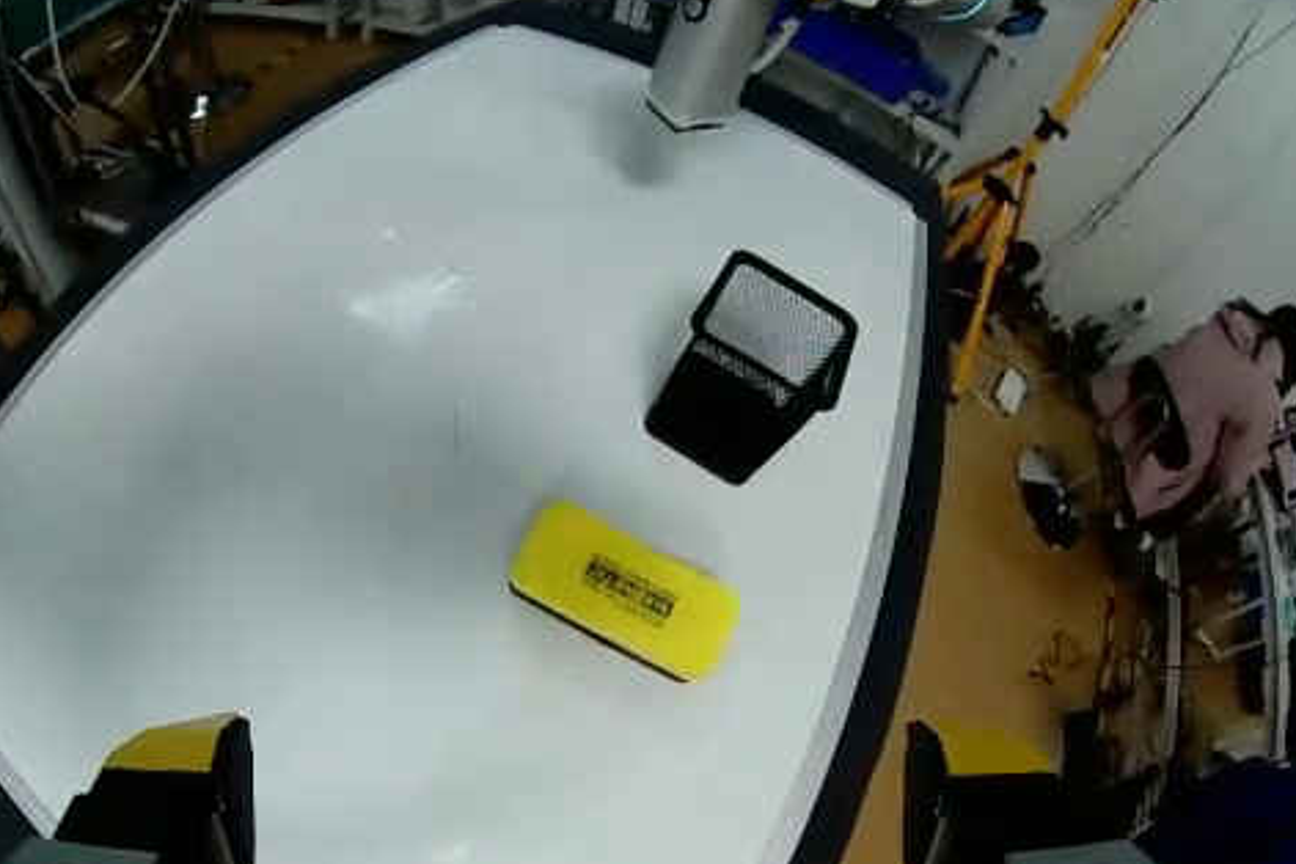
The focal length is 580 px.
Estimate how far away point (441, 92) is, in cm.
47.7
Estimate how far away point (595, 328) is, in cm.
37.0
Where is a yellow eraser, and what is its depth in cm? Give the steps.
Location: (628, 595)
Edges: (526, 539), (725, 646)
Span in pixels = √((725 - 526)² + (646 - 539)²) = 226 px
Actual span ≈ 11.1 cm
Depth = focal length · actual span / span in pixels = 580 · 11.1 / 226 = 28.5 cm
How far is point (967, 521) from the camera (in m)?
1.380
